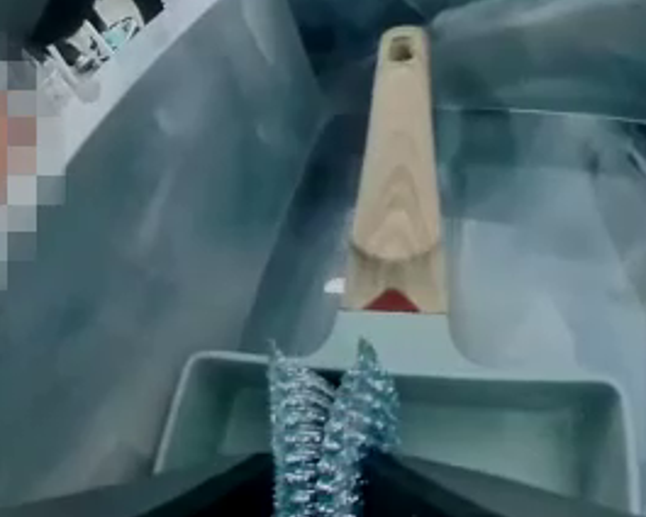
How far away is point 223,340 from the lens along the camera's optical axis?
0.567 feet

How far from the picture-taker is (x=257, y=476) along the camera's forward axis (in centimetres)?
8.5

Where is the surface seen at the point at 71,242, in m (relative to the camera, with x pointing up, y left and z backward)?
(0.006, 0.077, -0.101)

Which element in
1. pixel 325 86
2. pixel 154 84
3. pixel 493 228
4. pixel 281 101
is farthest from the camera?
pixel 325 86

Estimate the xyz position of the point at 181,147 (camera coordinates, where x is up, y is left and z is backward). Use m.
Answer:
(0.045, 0.057, -0.142)

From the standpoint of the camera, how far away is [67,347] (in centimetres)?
9.9

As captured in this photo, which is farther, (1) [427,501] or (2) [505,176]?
(2) [505,176]

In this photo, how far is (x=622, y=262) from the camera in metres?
0.154

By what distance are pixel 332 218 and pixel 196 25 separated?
0.407 feet

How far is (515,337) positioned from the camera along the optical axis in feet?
0.496

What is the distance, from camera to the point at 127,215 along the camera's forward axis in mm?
120

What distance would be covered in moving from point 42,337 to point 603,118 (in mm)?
320

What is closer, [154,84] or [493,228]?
[154,84]

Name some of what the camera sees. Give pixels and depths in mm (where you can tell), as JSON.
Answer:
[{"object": "blue mesh scrubber", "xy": [315, 447]}, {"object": "rectangular pan", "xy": [532, 427], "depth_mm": 125}]

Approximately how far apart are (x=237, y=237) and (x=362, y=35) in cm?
15.4

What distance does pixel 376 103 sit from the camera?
0.164m

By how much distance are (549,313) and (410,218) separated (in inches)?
3.29

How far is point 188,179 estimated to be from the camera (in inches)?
5.82
